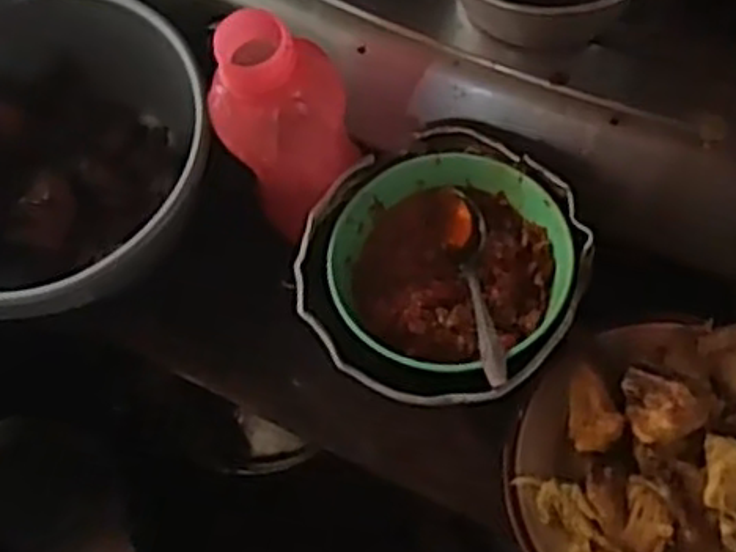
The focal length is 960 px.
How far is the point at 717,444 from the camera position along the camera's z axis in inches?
23.01

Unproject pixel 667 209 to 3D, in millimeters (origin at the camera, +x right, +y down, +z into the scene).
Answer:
(202, -45, 635)

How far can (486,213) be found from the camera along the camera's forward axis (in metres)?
0.671

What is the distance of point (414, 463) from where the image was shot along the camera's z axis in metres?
0.691

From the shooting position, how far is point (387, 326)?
24.97 inches

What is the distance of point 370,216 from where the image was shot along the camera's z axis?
670 millimetres

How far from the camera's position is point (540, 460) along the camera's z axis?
63.8 centimetres

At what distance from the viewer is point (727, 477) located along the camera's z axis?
0.577 metres

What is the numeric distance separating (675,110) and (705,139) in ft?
0.111

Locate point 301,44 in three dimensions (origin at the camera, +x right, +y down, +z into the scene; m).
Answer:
(-0.038, -0.136, 0.556)

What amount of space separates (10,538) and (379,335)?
0.818 metres

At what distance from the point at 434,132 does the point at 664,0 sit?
0.182 m

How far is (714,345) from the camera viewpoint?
2.101 feet

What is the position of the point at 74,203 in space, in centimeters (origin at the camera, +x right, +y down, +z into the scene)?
(-21.4, -5.5, 72.4)

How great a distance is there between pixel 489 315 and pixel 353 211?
11.5 centimetres

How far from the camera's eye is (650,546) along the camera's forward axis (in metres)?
0.611
